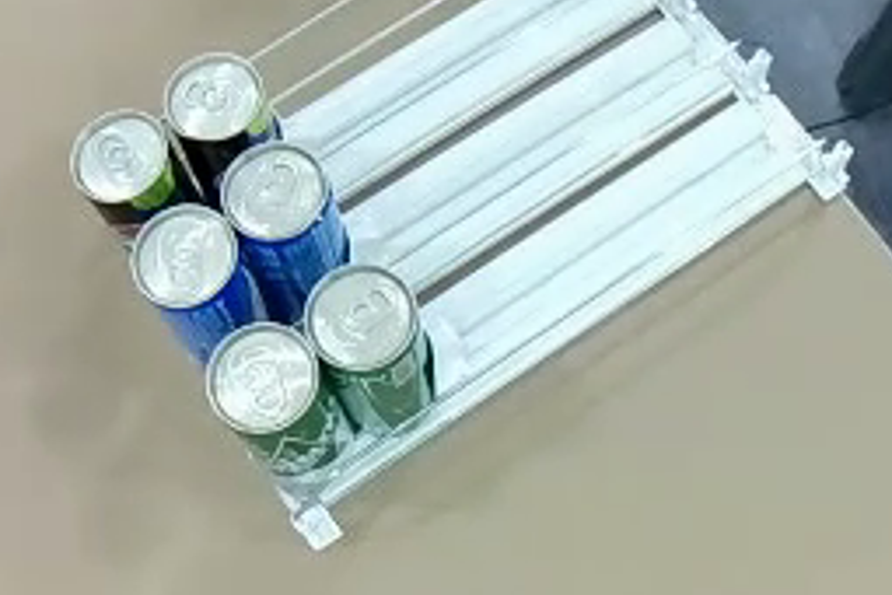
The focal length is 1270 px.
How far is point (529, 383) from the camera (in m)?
0.705
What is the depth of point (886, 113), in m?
1.770
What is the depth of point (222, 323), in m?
0.588
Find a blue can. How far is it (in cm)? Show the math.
Location: (281, 208)
Opposite edges: (243, 247), (337, 211)
Apparent span = sqrt((337 - 243)^2 + (247 - 211)^2) = 101 px
True span: about 4.8 cm
Distance from the camera = focal length * true span / apparent span = 1270 * 4.8 / 101 = 60.4 cm
